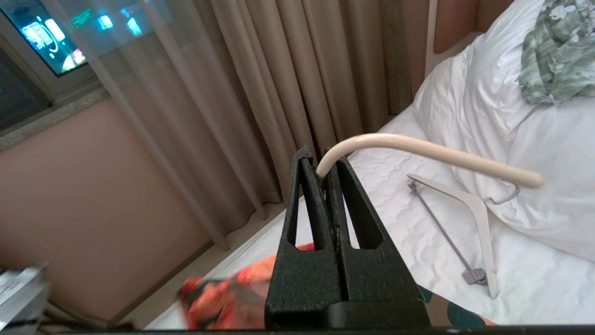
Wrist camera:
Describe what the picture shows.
A black gripper holds a curved beige rod over a bed with white bedding and a hanger on it, beside brown curtains and a window.
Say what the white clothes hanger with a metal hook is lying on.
On the white bed.
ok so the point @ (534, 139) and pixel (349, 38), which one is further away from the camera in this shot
pixel (349, 38)
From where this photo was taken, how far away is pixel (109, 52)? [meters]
1.19
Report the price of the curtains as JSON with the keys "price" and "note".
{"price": null, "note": "The photo doesn't show what the curtains cost, so I can't tell."}
